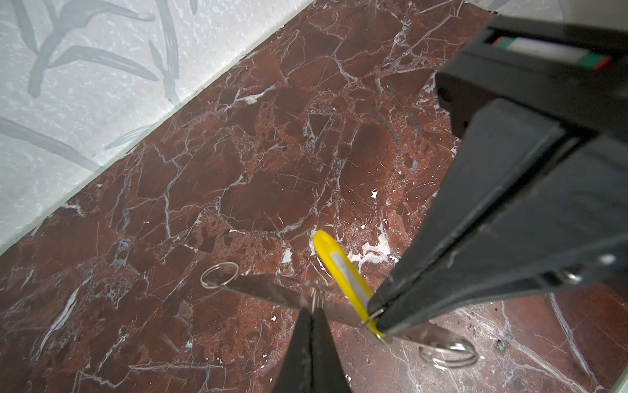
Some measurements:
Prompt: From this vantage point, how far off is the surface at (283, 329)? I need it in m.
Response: 0.295 m

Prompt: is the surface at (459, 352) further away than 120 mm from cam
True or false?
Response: true

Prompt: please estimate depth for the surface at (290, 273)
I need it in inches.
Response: 12.5 in

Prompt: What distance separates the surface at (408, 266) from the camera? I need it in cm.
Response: 7.6 cm

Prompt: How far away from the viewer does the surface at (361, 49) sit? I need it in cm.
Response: 43.5 cm

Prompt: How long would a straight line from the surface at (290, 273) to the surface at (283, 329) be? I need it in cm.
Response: 6.7 cm

